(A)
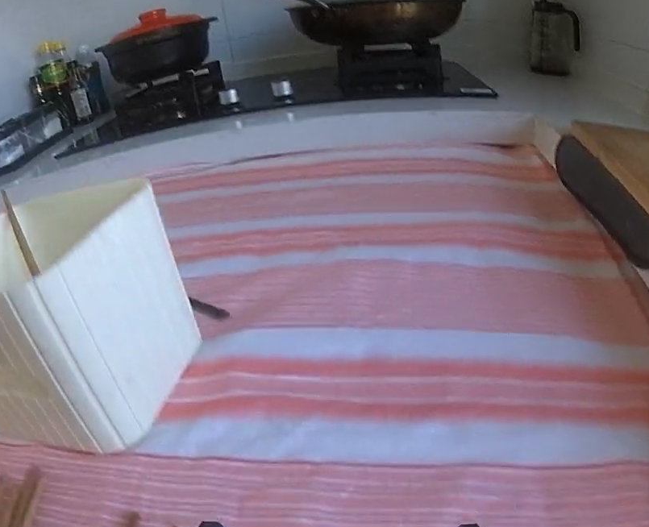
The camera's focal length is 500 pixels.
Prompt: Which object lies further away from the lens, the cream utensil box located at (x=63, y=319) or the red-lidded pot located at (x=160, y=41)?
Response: the red-lidded pot

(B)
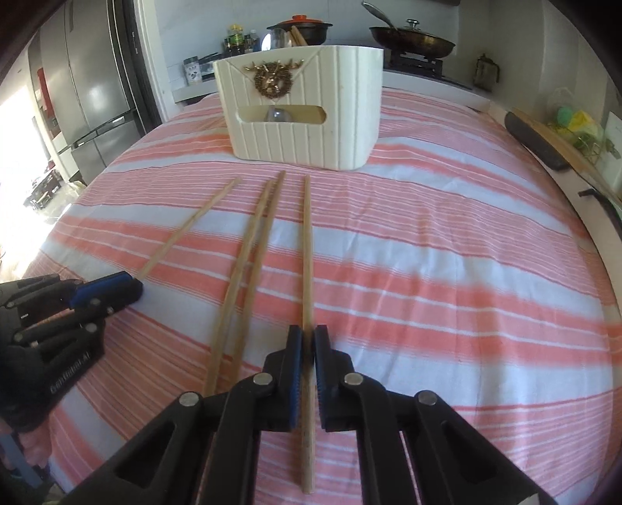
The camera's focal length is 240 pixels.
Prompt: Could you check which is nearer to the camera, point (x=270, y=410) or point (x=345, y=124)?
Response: point (x=270, y=410)

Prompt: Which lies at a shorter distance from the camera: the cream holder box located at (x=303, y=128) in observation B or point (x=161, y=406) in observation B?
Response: point (x=161, y=406) in observation B

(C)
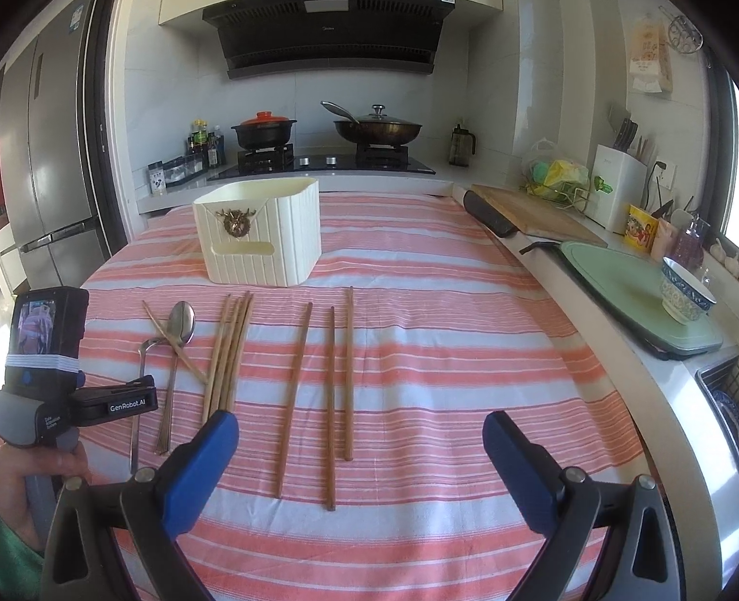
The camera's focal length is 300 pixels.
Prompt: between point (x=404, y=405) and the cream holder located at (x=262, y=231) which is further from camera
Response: the cream holder located at (x=262, y=231)

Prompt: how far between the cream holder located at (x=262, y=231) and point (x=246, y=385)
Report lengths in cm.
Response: 19.0 cm

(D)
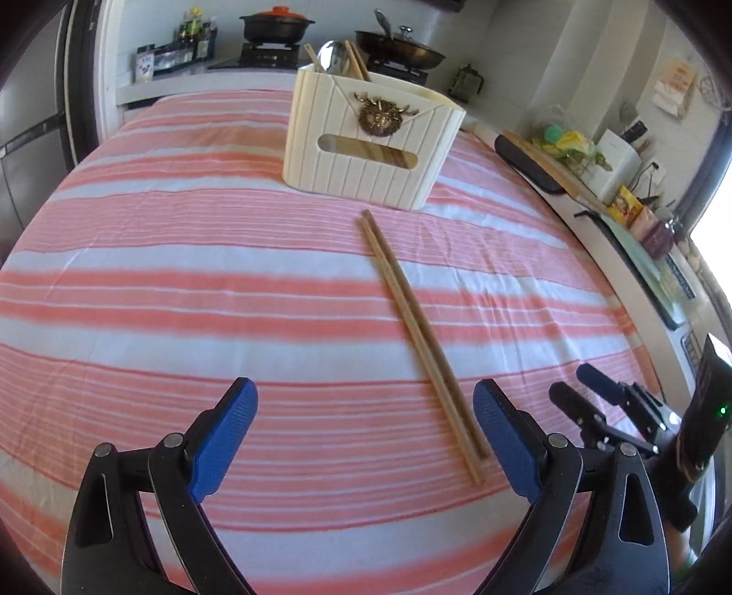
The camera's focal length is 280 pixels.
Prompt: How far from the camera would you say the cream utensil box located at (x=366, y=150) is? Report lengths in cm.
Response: 23.8 cm

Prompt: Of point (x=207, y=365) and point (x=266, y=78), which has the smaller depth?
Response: point (x=207, y=365)

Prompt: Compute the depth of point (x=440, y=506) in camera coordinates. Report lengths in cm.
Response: 12.4 cm

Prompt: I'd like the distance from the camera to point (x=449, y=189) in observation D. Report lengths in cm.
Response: 35.8 cm

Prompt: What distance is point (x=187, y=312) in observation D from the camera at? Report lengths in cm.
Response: 15.7 cm

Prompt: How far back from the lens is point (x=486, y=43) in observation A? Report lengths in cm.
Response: 108.2 cm

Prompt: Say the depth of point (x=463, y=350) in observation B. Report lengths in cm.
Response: 11.1 cm

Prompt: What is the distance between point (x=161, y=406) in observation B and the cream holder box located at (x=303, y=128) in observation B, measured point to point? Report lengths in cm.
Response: 24.0 cm

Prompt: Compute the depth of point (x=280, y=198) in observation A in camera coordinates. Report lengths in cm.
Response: 56.0 cm

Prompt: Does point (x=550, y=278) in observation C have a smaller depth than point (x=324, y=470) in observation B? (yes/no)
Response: no

